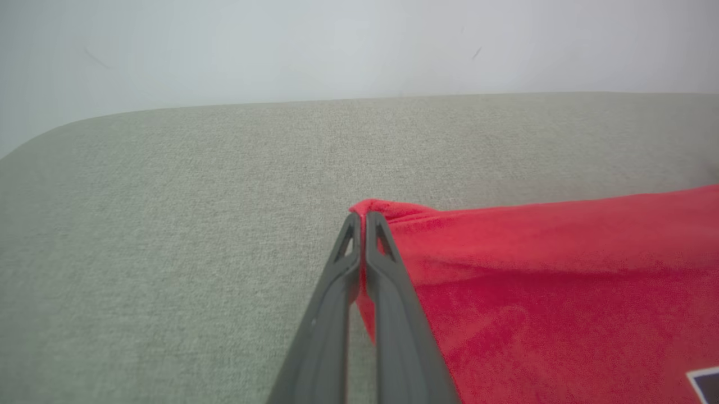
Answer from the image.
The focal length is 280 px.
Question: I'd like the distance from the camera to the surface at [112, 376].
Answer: Approximately 4.5 inches.

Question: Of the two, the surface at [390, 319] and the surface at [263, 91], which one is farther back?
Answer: Farther: the surface at [263, 91]

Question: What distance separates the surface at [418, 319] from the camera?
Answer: Roughly 2.6 inches from the viewpoint.

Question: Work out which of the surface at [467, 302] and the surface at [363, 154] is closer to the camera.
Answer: The surface at [467, 302] is nearer the lens.

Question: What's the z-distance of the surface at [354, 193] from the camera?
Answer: I'd estimate 7.3 inches.

